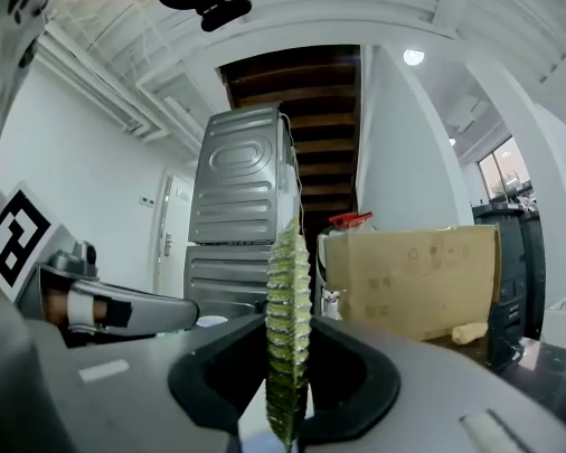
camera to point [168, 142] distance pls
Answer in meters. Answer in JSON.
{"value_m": 2.08}
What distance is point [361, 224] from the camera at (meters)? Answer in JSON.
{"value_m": 0.62}
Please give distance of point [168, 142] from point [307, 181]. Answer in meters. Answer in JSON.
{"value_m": 2.10}
